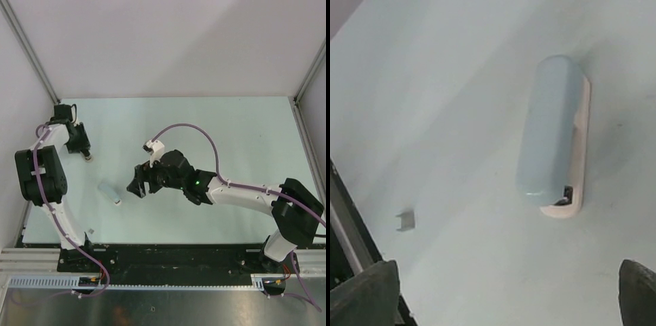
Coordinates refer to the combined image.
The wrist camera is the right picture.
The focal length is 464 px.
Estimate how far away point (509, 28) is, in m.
0.387
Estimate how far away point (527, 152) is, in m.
0.296
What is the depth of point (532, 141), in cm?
29.7
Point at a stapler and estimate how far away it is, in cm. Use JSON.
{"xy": [552, 137], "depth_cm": 29.2}
